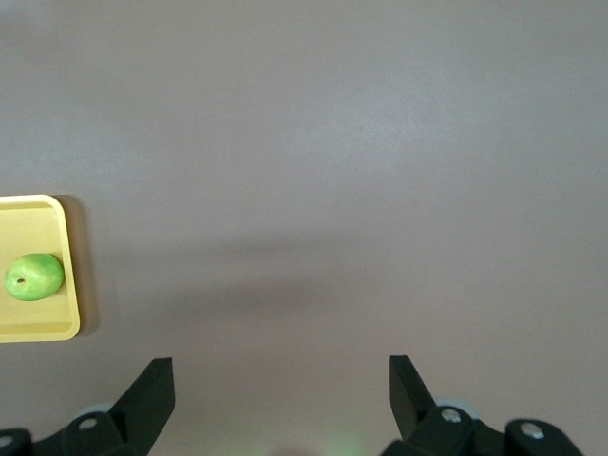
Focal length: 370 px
How far is the spot at (x=464, y=109) from me, looking through this camera (inches)? Answer in a sentence.

The distance between the lens and the spot at (x=464, y=109) is 23.1 in.

From the camera, how far is the spot at (x=380, y=300) (inches)? Answer in a sentence.

In this image, the depth of the spot at (x=380, y=300) is roughly 25.2 in.

the depth at the spot at (x=182, y=423) (inches)? Answer in a sentence.

The distance from the camera to the spot at (x=182, y=423) is 27.5 in.

From the spot at (x=153, y=195), how far is the spot at (x=449, y=312) (inches)? Answer in a sentence.

Between the spot at (x=153, y=195) and the spot at (x=449, y=312), the distance is 21.9 in.

